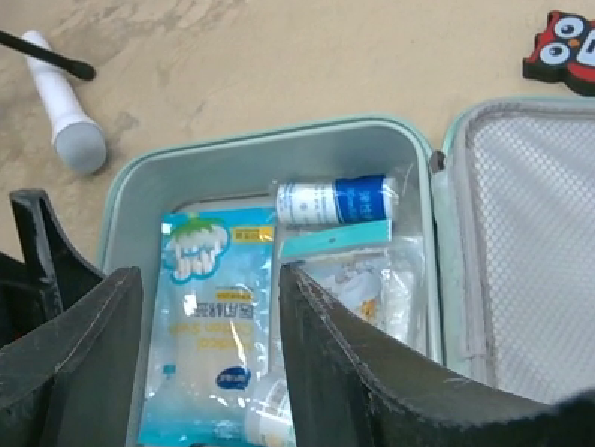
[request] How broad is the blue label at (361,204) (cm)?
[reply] 3.0 cm
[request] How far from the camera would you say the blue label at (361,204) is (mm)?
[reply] 393 mm
